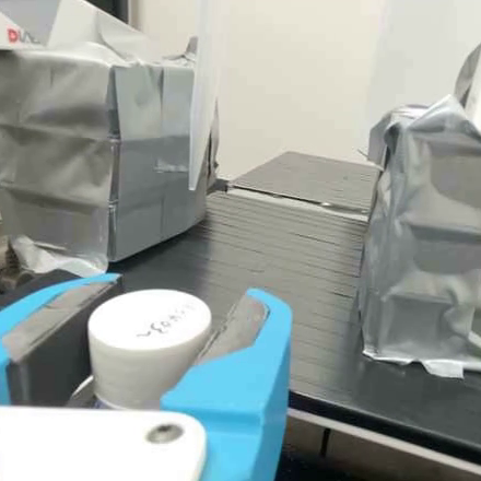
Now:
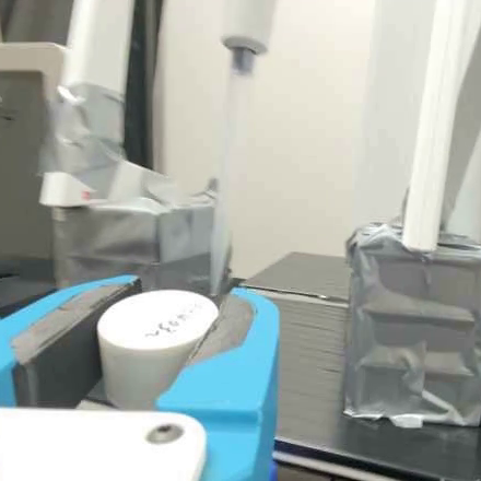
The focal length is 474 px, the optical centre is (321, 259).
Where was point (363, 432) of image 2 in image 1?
[386, 379]
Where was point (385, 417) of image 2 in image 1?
[416, 361]
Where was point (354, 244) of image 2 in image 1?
[394, 127]
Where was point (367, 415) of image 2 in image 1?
[394, 359]
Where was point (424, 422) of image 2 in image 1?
[466, 370]
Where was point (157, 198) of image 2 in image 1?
[116, 49]
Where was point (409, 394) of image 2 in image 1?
[450, 334]
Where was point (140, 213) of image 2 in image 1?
[88, 64]
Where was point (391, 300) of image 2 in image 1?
[444, 209]
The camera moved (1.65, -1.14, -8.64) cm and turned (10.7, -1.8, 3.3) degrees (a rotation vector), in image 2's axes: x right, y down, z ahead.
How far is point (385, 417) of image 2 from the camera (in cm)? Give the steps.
Same point in image 1: (416, 361)
Lens distortion: small
With the camera's turn undone = (416, 361) rotated by (-10.7, 1.8, -3.3) degrees = (447, 453)
Parallax in x = 447 - 385 = 62 px
Pixels from centre = 447 - 321 = 126 px
Depth = (focal length · move right - pixels from centre · move ahead) / parallax = (474 · 1.65 - 126 · (-8.64)) / 62 = (782.1 - (-1088.64)) / 62 = 1870.74 / 62 = 30.2 cm
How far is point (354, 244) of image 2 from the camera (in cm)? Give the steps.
Same point in image 1: (394, 127)
Lens distortion: small
With the camera's turn undone = (394, 127) rotated by (-10.7, 1.8, -3.3) degrees = (402, 214)
Parallax in x = 402 - 354 = 48 px
Pixels from centre = 402 - 321 = 81 px
Depth = (focal length · move right - pixels from centre · move ahead) / parallax = (474 · 1.65 - 81 · (-8.64)) / 48 = (782.1 - (-699.84)) / 48 = 1481.94 / 48 = 30.9 cm
